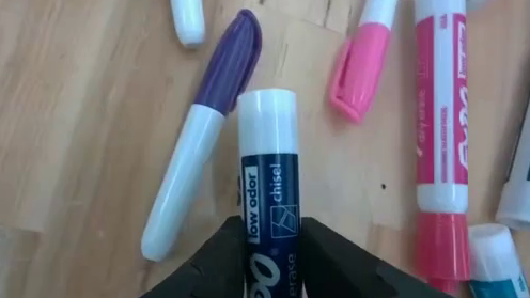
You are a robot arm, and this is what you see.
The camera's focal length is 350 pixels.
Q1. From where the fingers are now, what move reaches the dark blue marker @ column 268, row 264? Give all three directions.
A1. Left: 0.2 cm, down: 0.0 cm and back: 1.9 cm.

